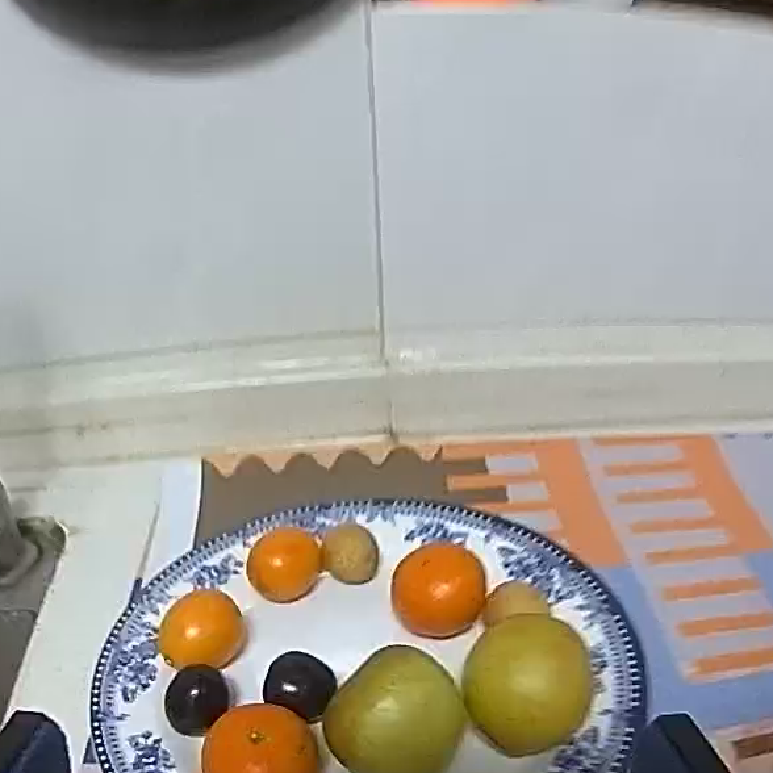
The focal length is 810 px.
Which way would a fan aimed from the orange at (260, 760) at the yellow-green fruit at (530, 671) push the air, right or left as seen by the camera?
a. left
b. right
b

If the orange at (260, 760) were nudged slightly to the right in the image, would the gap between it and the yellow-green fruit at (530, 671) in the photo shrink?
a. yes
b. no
a

